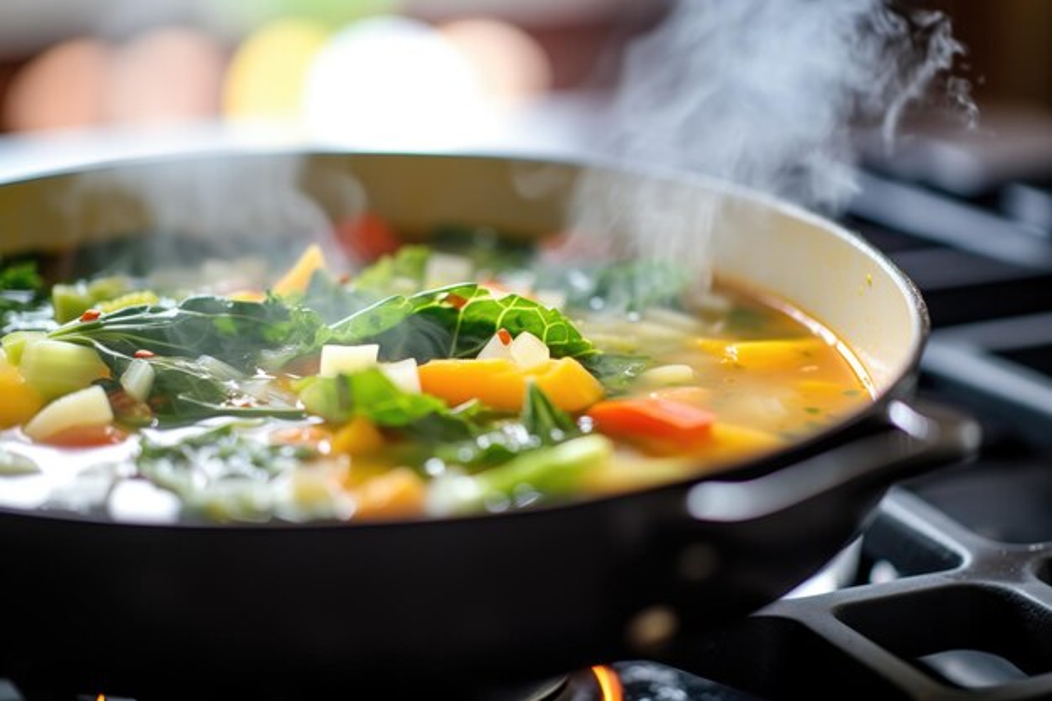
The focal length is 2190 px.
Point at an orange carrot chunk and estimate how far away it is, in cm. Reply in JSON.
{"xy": [652, 421], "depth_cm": 55.2}
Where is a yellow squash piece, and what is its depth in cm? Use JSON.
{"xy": [510, 382], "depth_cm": 55.9}
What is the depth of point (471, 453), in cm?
52.9
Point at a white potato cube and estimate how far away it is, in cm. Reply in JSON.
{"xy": [71, 414], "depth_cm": 55.2}
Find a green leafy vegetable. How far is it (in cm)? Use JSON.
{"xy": [200, 330], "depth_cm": 59.9}
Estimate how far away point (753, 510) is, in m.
0.471
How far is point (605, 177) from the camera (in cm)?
73.3
